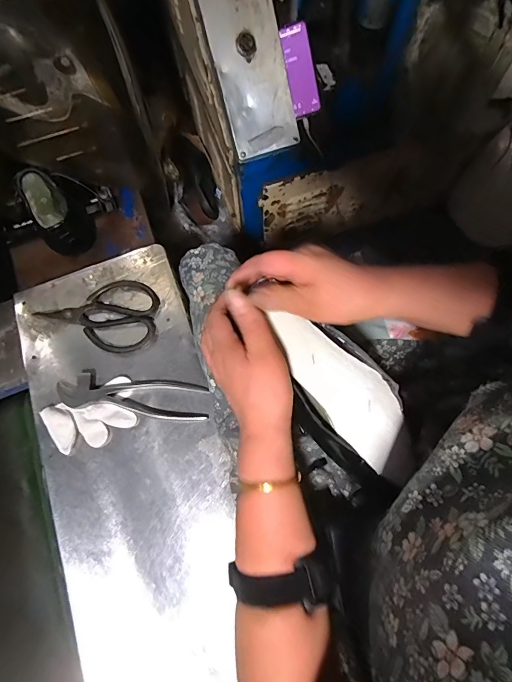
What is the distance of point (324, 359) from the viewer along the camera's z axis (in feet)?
1.19

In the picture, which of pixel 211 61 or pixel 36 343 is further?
pixel 211 61

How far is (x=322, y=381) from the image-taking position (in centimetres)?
35.7

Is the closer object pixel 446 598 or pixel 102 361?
pixel 446 598

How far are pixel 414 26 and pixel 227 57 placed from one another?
0.34m

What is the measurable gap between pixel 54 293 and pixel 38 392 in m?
0.14

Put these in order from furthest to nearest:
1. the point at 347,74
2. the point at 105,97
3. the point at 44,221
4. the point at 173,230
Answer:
the point at 173,230 → the point at 347,74 → the point at 44,221 → the point at 105,97

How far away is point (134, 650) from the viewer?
0.40 metres

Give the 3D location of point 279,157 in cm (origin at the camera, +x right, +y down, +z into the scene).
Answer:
(4.7, -36.8, 75.4)

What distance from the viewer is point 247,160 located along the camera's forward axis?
734 millimetres

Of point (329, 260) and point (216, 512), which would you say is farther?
point (216, 512)

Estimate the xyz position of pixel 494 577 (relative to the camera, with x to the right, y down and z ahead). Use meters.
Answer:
(0.116, 0.115, 0.184)

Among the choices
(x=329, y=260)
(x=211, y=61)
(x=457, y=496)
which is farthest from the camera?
(x=211, y=61)

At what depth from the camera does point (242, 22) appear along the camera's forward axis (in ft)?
2.15

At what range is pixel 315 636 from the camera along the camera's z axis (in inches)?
10.35

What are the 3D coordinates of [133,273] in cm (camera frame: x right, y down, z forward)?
(-17.5, -9.5, 53.5)

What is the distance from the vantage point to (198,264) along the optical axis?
507mm

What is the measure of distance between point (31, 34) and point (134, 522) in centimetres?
54.7

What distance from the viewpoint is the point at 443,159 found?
0.90 meters

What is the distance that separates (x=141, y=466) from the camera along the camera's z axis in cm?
46.5

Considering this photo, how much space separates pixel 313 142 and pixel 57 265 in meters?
0.56

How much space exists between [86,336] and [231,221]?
628 mm

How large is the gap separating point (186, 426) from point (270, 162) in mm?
561
